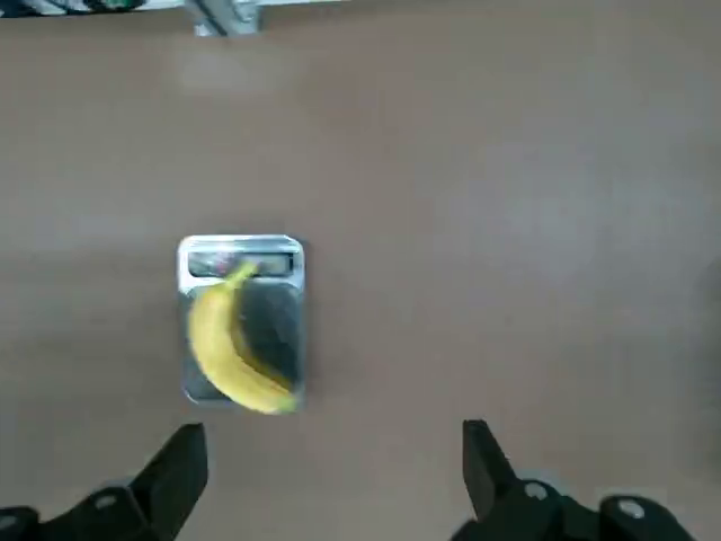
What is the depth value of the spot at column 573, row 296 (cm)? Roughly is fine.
About 52 centimeters.
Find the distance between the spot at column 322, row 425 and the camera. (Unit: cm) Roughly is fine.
That's 54 centimeters.
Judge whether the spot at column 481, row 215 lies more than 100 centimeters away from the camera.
No.
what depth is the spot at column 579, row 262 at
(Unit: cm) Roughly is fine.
51 centimeters from the camera.
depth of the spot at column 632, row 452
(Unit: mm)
I'd estimate 513 millimeters.
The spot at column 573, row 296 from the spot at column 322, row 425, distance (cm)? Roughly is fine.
They're about 34 centimeters apart.
